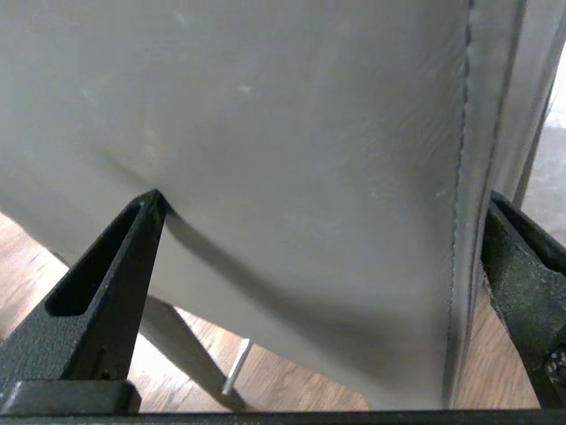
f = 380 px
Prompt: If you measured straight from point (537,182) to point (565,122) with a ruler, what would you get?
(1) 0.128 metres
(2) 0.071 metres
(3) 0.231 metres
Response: (3) 0.231 metres

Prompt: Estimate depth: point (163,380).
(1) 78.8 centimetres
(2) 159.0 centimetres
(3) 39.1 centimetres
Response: (1) 78.8 centimetres

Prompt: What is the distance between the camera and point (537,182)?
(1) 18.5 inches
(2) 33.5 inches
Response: (2) 33.5 inches

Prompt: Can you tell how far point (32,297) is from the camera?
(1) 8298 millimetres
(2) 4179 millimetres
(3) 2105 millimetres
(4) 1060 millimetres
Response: (4) 1060 millimetres

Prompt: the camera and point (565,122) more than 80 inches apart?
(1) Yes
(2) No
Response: (2) No

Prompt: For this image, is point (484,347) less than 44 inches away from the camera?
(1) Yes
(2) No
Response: (1) Yes

